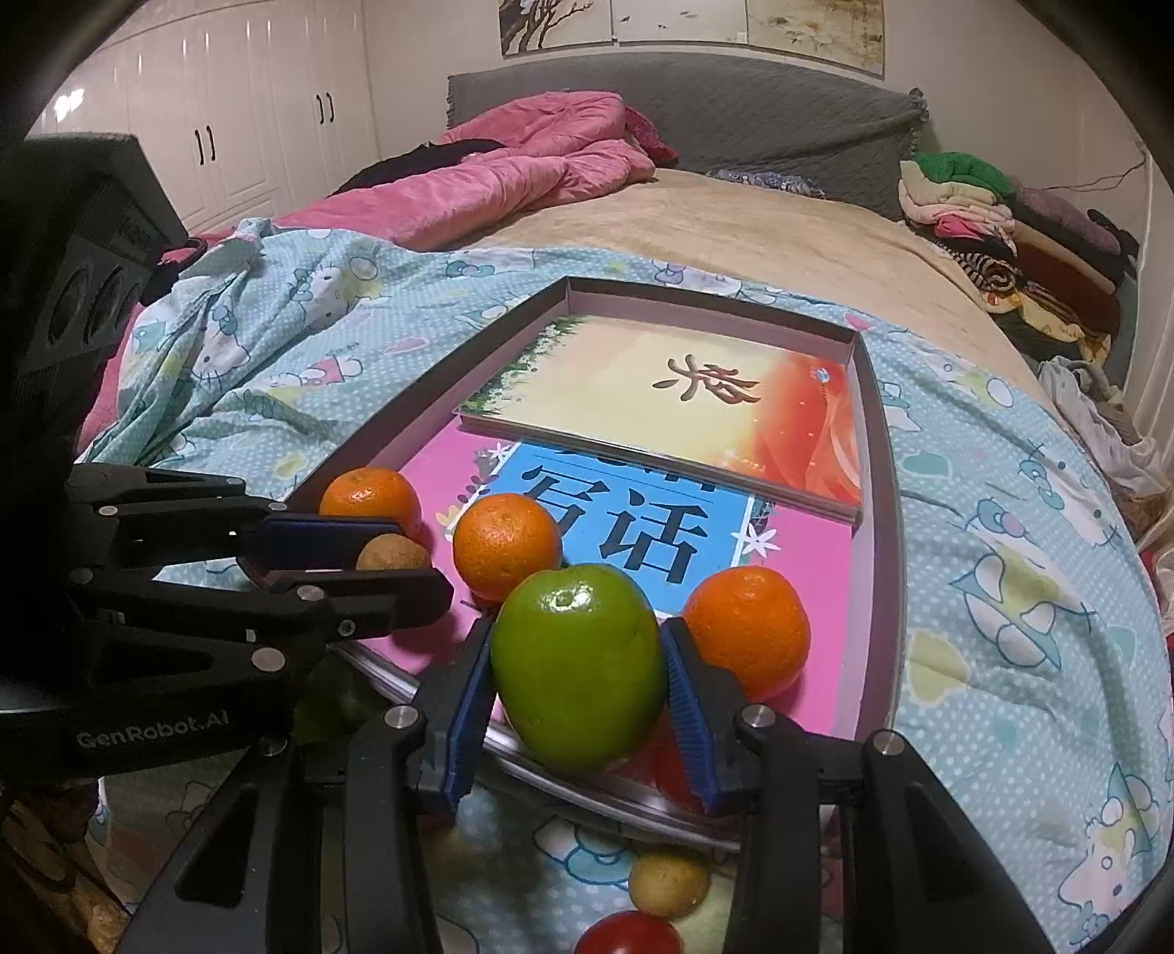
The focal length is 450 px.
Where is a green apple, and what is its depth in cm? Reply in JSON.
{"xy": [577, 660], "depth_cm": 9.2}
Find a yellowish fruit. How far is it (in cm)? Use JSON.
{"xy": [389, 551], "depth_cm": 13.3}
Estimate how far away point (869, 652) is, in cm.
11.7
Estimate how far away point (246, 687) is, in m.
0.058
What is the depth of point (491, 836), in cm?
10.9
